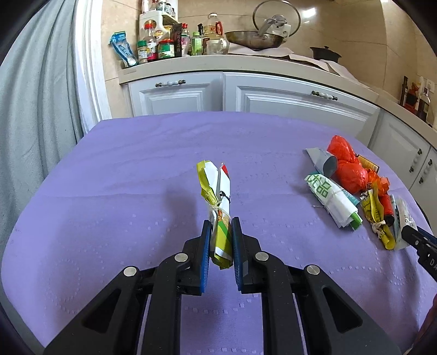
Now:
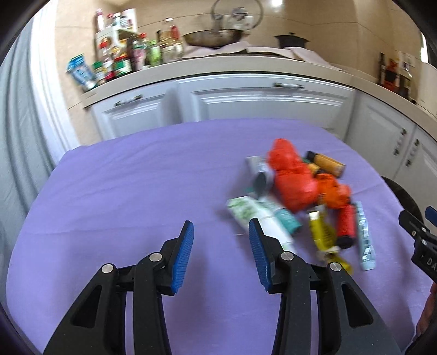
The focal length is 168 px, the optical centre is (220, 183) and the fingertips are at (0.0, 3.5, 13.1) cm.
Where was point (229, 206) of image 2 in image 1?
[309, 181]
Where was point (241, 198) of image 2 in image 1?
[317, 175]
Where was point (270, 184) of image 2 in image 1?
[336, 168]
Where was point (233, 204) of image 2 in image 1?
[313, 179]
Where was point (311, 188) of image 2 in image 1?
[364, 175]
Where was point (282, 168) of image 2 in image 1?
[342, 158]
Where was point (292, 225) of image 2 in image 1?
[354, 200]
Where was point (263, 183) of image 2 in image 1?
[332, 166]
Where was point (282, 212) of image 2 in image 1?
[344, 191]
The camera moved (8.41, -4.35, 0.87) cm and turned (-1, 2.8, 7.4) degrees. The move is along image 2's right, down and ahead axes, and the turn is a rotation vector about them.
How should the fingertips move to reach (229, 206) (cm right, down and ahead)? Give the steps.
In image 1: (309, 181)
Lens distortion: too large to triangulate
Depth by eye ≈ 18.0 cm
Right of the camera = (x - centre x) × depth / focal length = (229 - 220) × 18.0 / 168 = 1.0 cm
Down from the camera = (y - centre y) × depth / focal length = (206 - 183) × 18.0 / 168 = 2.5 cm
Offset = (right, down, depth) - fingertips = (1.0, 2.5, 18.0) - (0.0, 3.5, 13.1) = (1.0, -1.0, 4.9) cm
Between the fingers? no
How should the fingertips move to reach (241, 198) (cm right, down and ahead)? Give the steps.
In image 1: (317, 175)
Lens distortion: too large to triangulate
Depth by eye ≈ 17.8 cm
Right of the camera = (x - centre x) × depth / focal length = (241 - 220) × 17.8 / 168 = 2.2 cm
Down from the camera = (y - centre y) × depth / focal length = (198 - 183) × 17.8 / 168 = 1.6 cm
Offset = (right, down, depth) - fingertips = (2.2, 1.6, 17.8) - (0.0, 3.5, 13.1) = (2.2, -1.9, 4.7) cm
Between the fingers? no
